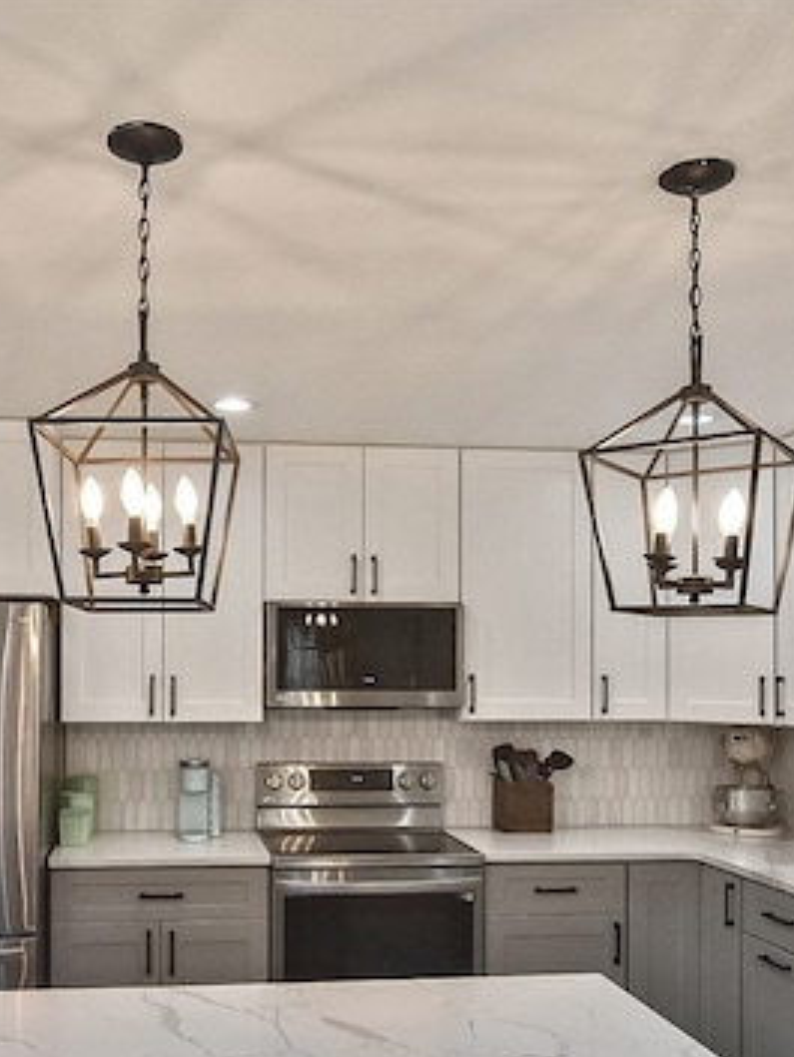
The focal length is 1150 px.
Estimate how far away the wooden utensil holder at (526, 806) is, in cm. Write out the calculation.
Edge pixels: (491, 806), (554, 806)
Physical span ≈ 23.7 cm
Span in the image = 554 − 491 = 63 px
Distance = focal length × physical span ÷ span in the image = 1150 × 23.7 ÷ 63 = 432.6 cm
